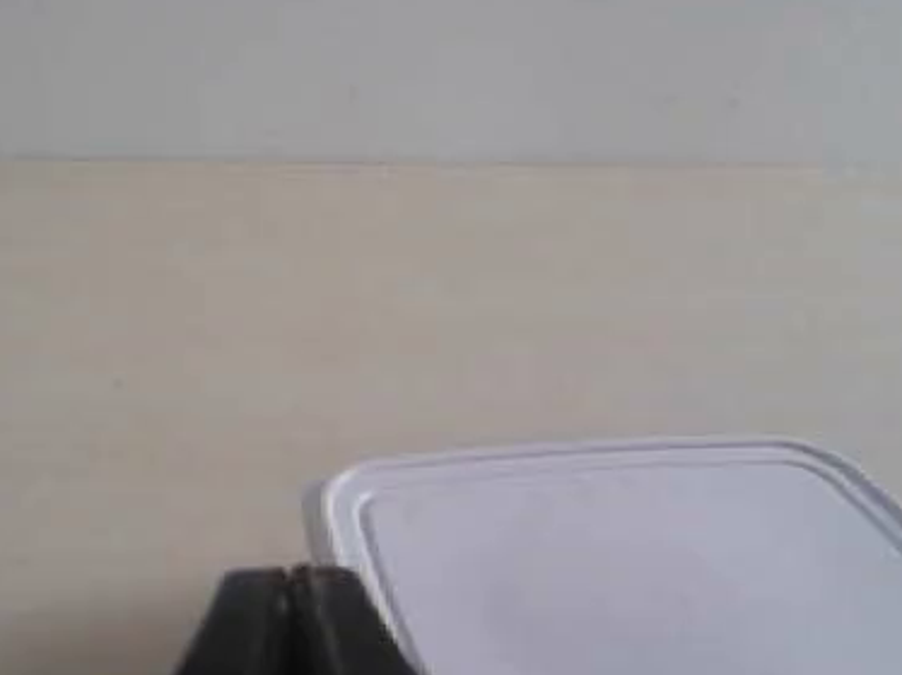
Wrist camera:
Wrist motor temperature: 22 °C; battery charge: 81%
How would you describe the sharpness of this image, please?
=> Soft and somewhat blurry
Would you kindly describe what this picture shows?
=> A whitish, tray-like object with rounded corners and a raised rim lies on a pale beige surface, with the dark tips of a gripper at the bottom and a grey band across the top.
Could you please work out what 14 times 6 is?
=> 84
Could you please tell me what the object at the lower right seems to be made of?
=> Probably plastic
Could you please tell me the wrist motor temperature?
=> 22 °C
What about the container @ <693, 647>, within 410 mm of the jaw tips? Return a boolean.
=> true
